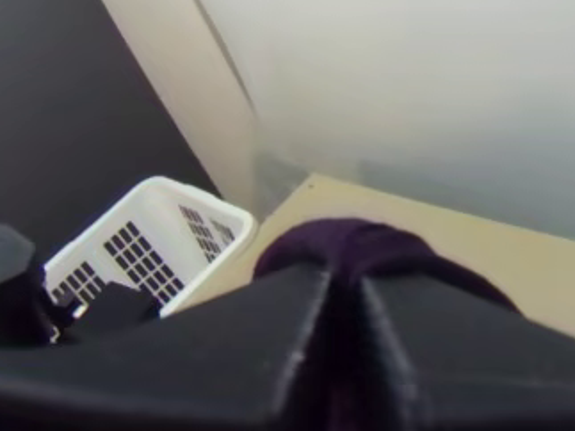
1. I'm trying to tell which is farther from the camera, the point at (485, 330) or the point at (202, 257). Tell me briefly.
The farther one is the point at (202, 257).
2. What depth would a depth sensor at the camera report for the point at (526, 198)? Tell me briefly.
856 mm or so.
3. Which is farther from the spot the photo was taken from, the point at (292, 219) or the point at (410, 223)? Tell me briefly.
I think the point at (292, 219).
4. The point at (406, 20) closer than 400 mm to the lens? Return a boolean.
false
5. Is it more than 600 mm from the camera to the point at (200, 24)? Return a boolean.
true
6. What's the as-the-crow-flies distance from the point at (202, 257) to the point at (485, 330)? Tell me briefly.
Roughly 1239 mm in a straight line.
